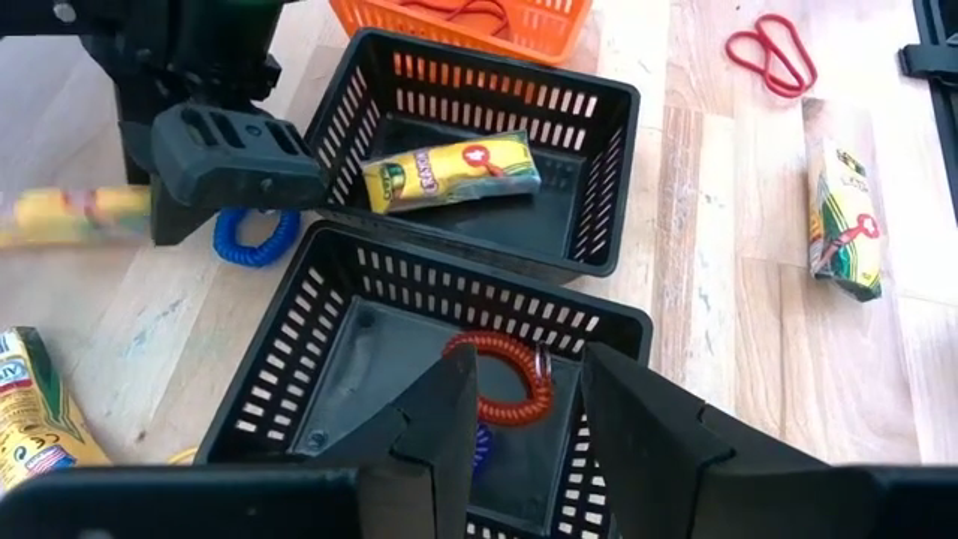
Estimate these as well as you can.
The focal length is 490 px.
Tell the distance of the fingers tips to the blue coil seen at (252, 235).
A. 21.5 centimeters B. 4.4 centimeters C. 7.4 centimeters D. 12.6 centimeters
A
